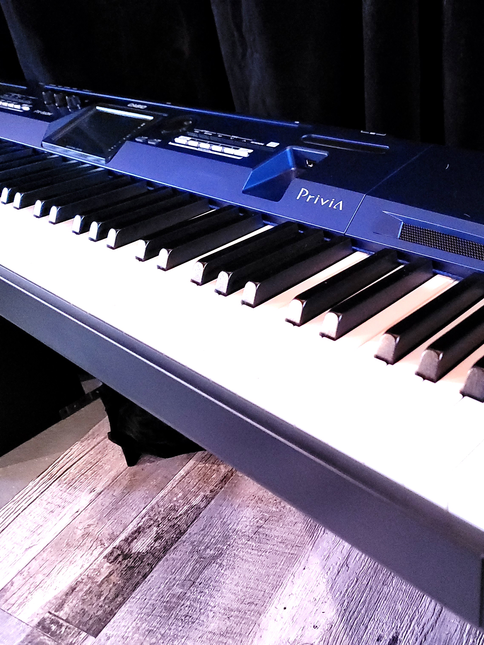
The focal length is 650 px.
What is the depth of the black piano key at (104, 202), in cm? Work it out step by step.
Edge pixels: (48, 216), (147, 188)
Real size ≈ 9.5 cm
Apparent size = √((147 - 48)² + (216 - 188)²) = 103 px
Distance = focal length · real size / apparent size = 650 · 9.5 / 103 = 60.0 cm
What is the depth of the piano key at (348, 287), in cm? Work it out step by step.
Edge pixels: (286, 318), (396, 252)
Real size ≈ 8.3 cm
Apparent size = √((396 - 286)² + (318 - 252)²) = 128 px
Distance = focal length · real size / apparent size = 650 · 8.3 / 128 = 42.1 cm
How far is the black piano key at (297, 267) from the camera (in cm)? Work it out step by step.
Edge pixels: (241, 299), (351, 244)
Real size ≈ 8.4 cm
Apparent size = √((351 - 241)² + (299 - 244)²) = 123 px
Distance = focal length · real size / apparent size = 650 · 8.4 / 123 = 44.4 cm
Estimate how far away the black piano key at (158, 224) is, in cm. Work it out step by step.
Edge pixels: (106, 241), (209, 207)
Real size ≈ 9.0 cm
Apparent size = √((209 - 106)² + (241 - 207)²) = 108 px
Distance = focal length · real size / apparent size = 650 · 9.0 / 108 = 54.2 cm
